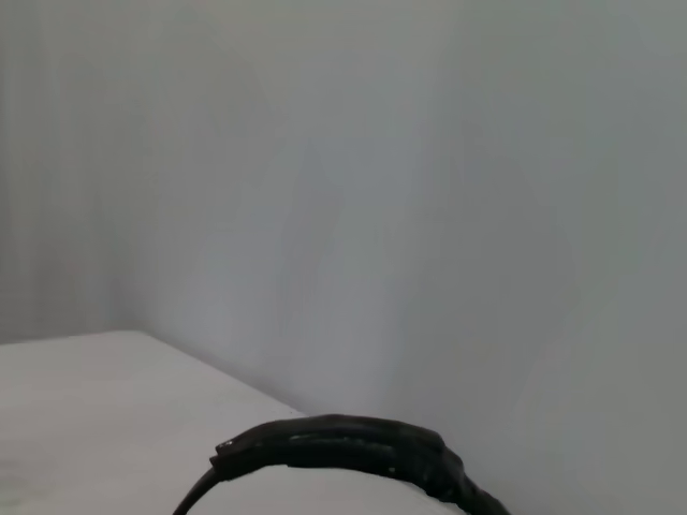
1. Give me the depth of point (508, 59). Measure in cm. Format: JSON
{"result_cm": 49.4}
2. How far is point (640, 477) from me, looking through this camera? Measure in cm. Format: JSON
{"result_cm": 44.3}
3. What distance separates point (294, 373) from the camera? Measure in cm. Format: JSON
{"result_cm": 69.3}
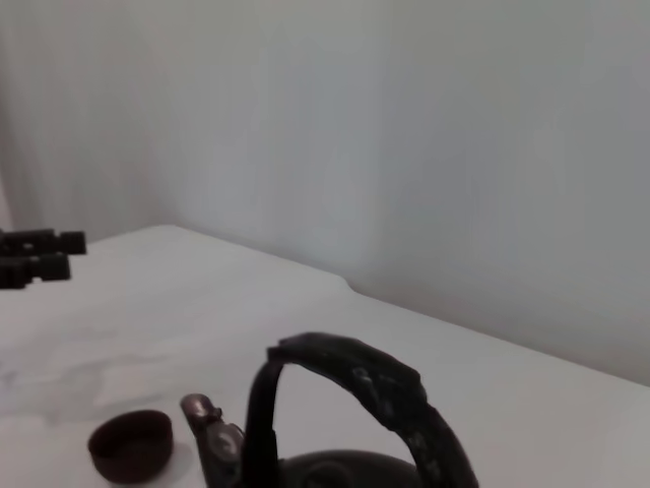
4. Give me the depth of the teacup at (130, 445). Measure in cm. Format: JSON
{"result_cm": 40.4}
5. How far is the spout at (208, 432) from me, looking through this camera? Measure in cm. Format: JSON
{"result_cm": 28.9}
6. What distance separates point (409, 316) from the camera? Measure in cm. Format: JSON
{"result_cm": 61.3}
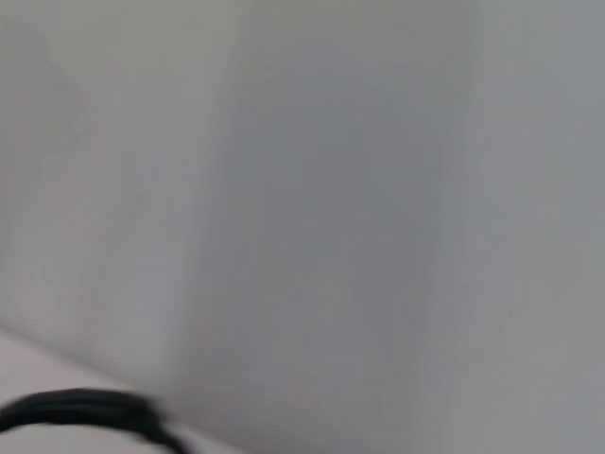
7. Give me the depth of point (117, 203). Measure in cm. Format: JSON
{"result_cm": 70.5}
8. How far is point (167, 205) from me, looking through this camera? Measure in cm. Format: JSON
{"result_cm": 65.9}
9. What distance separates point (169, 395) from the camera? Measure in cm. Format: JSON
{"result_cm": 65.0}
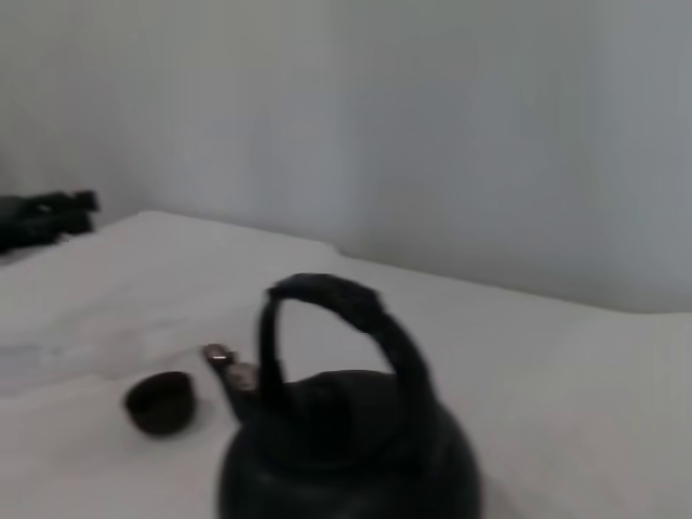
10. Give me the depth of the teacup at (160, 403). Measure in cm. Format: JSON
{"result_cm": 48.8}
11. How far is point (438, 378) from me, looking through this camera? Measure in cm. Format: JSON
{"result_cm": 50.8}
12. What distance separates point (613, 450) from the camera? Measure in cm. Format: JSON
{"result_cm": 41.0}
